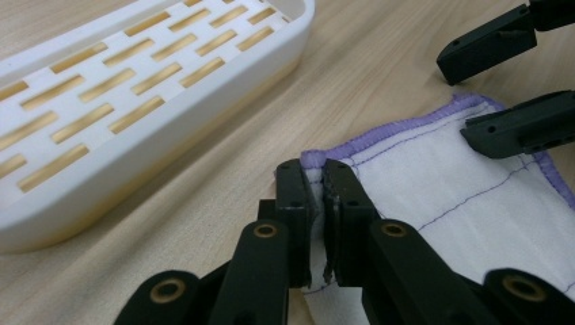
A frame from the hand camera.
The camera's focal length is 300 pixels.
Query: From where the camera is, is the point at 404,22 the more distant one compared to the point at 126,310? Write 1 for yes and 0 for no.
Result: 1
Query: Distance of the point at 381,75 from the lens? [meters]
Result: 0.155
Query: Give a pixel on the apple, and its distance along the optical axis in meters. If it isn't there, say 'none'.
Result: none
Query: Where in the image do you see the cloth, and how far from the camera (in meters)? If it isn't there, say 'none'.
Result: 441,183, 0.111 metres
